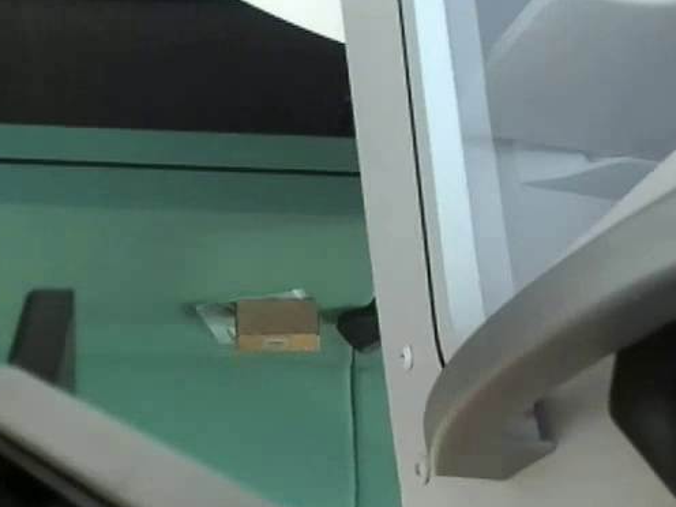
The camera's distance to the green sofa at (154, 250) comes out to 1.58 metres.
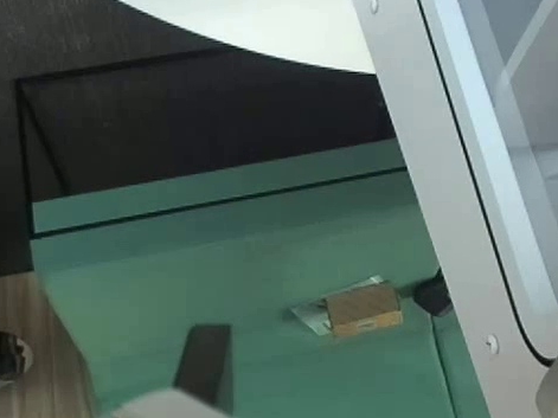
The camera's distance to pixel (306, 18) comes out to 0.56 metres.
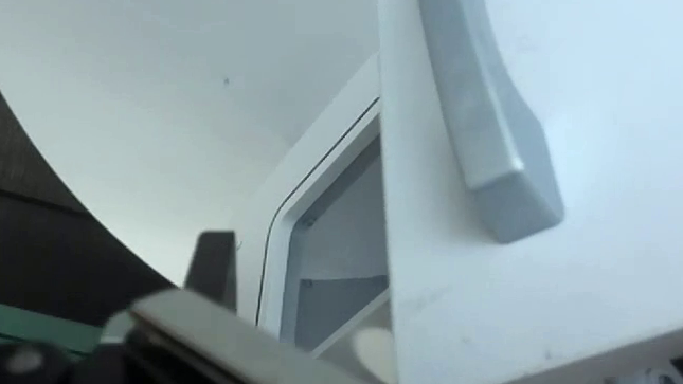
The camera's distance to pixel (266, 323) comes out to 0.43 metres.
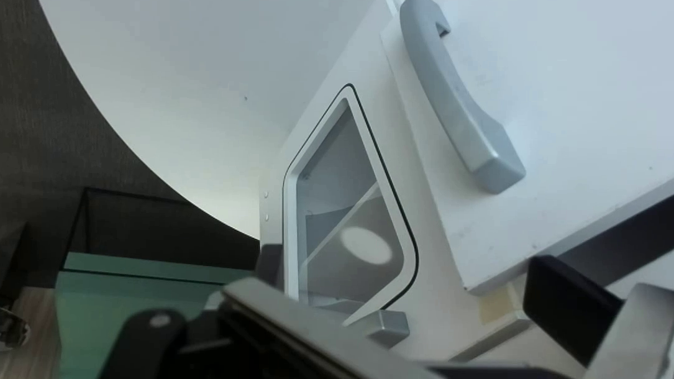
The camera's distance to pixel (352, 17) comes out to 0.46 metres.
